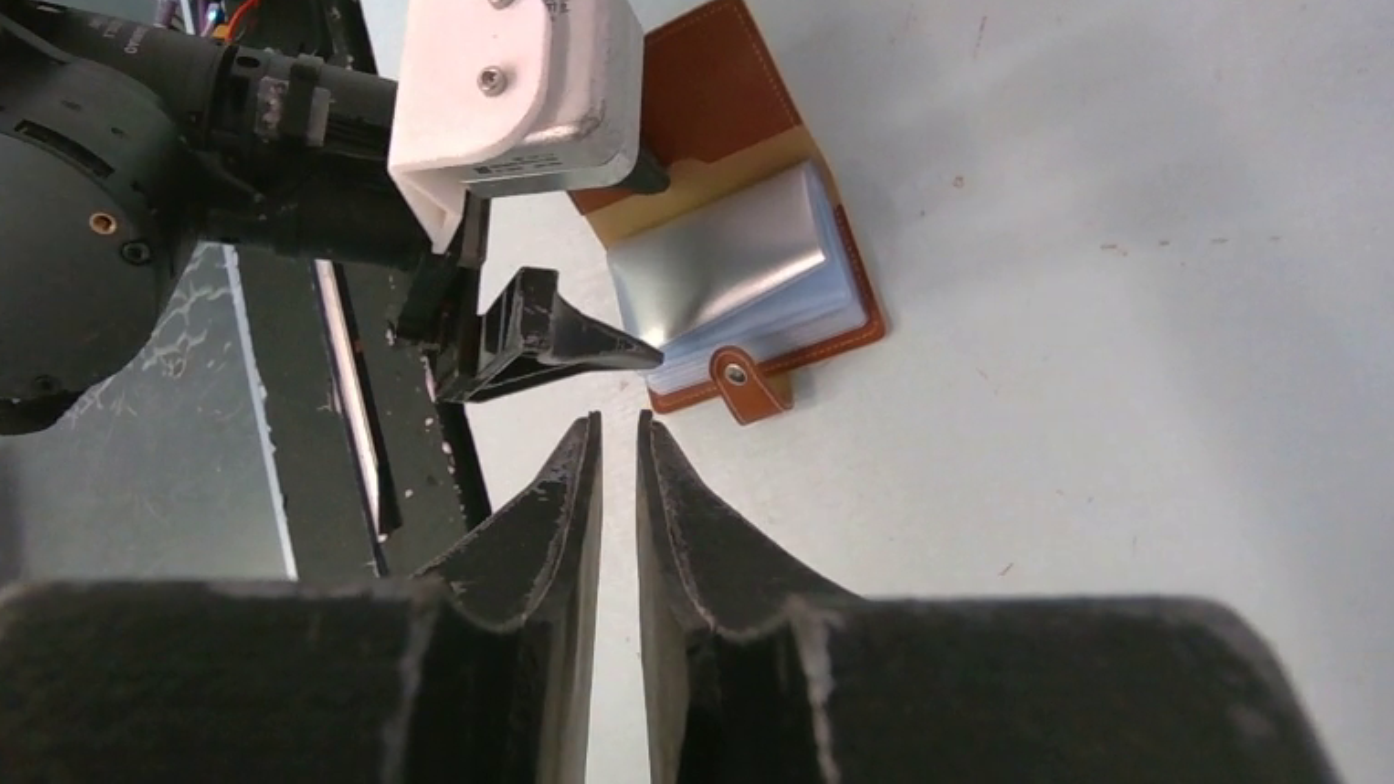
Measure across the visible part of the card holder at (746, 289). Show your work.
Real span ≈ 15.0 cm
Opposite edges: (647, 39), (788, 408)
Span in pixels = √((788 - 647)² + (408 - 39)²) = 395 px
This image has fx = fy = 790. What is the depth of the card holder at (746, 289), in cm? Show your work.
Distance from the camera = focal length × real span / span in pixels = 790 × 15.0 / 395 = 30.0 cm
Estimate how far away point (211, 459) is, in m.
0.47
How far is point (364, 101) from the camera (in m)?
0.22
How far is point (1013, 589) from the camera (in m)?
0.28
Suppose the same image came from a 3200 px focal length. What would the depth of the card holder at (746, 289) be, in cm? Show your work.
Distance from the camera = focal length × real span / span in pixels = 3200 × 15.0 / 395 = 121.5 cm
